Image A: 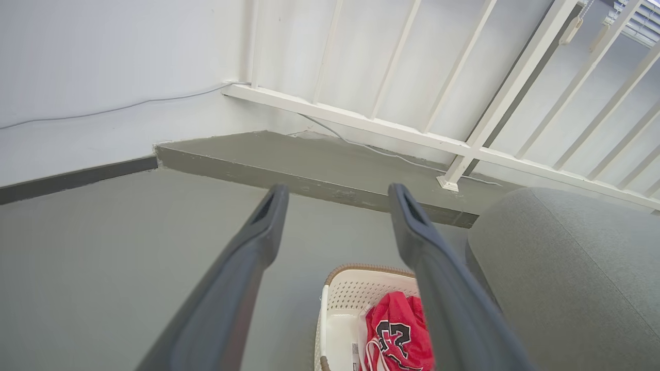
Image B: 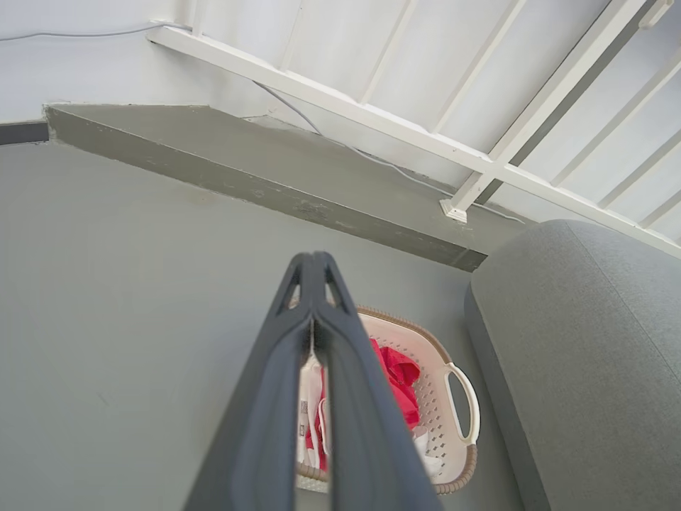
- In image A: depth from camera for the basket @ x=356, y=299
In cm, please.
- 53.7 centimeters
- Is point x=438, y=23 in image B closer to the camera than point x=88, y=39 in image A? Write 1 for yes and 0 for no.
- 0
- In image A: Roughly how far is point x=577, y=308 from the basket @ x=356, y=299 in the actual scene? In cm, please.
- 39.5 centimeters
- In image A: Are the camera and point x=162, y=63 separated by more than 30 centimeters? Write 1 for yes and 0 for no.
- 1
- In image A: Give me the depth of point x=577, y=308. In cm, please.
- 41.1 centimeters
